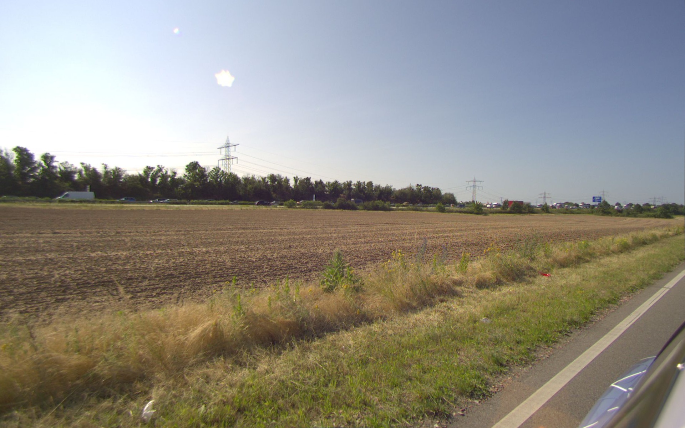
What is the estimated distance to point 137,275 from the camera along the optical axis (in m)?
8.62

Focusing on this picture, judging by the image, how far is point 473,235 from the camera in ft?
73.3

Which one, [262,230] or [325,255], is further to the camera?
[262,230]

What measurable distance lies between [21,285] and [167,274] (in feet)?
9.06

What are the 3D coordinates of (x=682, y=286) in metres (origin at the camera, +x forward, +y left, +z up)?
(7.26, -7.07, -1.52)

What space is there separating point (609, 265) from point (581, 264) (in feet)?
2.14

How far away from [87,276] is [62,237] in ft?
34.0

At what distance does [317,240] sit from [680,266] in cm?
1343

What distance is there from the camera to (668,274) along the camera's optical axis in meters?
8.73

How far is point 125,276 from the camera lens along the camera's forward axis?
8474 millimetres

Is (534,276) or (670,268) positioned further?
(670,268)

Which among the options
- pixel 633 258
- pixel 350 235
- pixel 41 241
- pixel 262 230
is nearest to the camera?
pixel 633 258

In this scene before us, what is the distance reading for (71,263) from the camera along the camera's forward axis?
9956mm

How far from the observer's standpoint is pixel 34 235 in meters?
17.2

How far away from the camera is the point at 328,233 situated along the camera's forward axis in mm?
22176

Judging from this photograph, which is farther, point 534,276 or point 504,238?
point 504,238

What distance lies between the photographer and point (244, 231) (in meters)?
23.0

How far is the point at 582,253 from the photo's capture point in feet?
37.7

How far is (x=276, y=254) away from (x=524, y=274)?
25.0ft

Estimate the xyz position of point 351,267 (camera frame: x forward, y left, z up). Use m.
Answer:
(10.47, -0.41, -1.63)

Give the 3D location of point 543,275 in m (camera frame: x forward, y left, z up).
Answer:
(8.59, -4.99, -1.54)

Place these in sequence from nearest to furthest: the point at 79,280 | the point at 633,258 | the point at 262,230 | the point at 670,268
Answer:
the point at 79,280 → the point at 670,268 → the point at 633,258 → the point at 262,230

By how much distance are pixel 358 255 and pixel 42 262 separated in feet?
30.7
